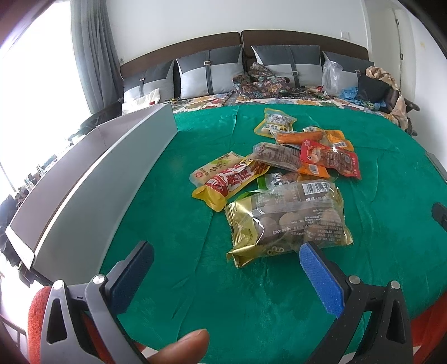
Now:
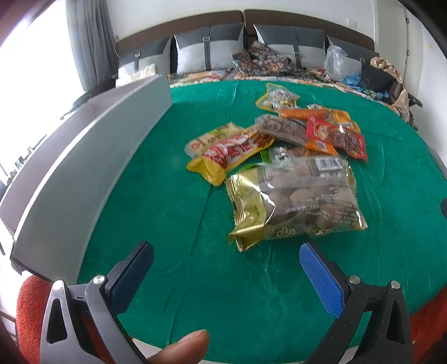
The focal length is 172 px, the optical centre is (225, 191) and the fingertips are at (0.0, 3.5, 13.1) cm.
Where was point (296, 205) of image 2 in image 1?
[282, 228]
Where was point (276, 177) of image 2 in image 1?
[267, 204]
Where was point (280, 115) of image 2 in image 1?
[277, 141]
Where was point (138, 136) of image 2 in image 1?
[146, 165]
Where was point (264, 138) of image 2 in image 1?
[261, 166]
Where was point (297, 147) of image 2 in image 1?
[291, 172]
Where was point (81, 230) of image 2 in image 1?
[96, 250]
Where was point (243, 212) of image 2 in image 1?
[240, 234]
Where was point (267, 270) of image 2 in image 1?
[262, 284]
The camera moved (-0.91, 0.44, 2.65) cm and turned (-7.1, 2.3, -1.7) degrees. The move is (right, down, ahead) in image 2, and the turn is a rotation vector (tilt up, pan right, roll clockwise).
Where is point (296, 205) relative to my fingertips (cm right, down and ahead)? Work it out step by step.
Match in image 1: (282, 228)
Lens distortion: small
With the camera's turn undone = (282, 228) rotated by (7.1, -2.3, 1.7) degrees = (273, 207)
Parallax in x = 273 - 296 = -23 px
Pixels from centre = 273 - 225 = 48 px
Depth = (focal length · move right - pixels from centre · move ahead) / parallax = (172 · (-0.91) - 48 · 2.65) / (-23) = (-156.52 - 127.2) / (-23) = -283.72 / (-23) = 12.3 cm
Right of the camera ≈ 5.4 cm
Down from the camera ≈ 1.1 cm
From the fingertips = (right, down, depth) - fingertips = (5.4, 1.1, 12.3) - (0.0, 3.5, 13.1) = (5.4, -2.4, -0.8) cm
Between the fingers? no
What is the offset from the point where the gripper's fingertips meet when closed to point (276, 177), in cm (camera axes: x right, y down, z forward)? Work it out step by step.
Match in image 1: (267, 204)
Lens distortion: too large to triangulate
Estimated depth ≈ 13.8 cm
Right of the camera = (x - centre x) · depth / focal length = (276 - 225) · 13.8 / 172 = 4.1 cm
Down from the camera = (y - centre y) · depth / focal length = (177 - 191) · 13.8 / 172 = -1.1 cm
From the fingertips = (right, down, depth) - fingertips = (4.1, -1.1, 13.8) - (0.0, 3.5, 13.1) = (4.1, -4.6, 0.7) cm
Between the fingers? no
